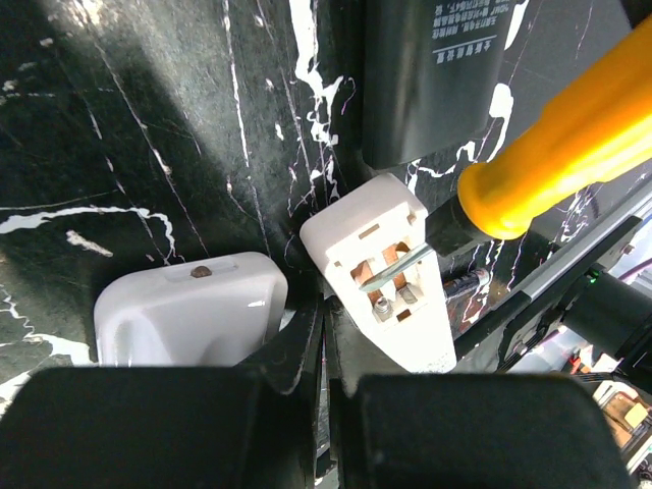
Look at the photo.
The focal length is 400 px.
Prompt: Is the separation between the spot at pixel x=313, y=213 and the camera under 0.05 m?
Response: No

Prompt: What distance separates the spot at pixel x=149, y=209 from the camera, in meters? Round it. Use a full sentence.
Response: Along the camera's viewing axis, the spot at pixel x=149, y=209 is 0.09 m out.

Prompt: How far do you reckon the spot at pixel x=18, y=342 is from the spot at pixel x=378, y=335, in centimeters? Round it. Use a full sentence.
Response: The estimated distance from the spot at pixel x=378, y=335 to the spot at pixel x=18, y=342 is 11 cm.

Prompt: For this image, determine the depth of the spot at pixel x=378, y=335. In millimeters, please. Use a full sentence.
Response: The spot at pixel x=378, y=335 lies at roughly 149 mm from the camera.

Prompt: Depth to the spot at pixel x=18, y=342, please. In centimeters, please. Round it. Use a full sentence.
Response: The spot at pixel x=18, y=342 is at a depth of 9 cm.

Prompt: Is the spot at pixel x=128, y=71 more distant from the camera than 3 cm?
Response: Yes

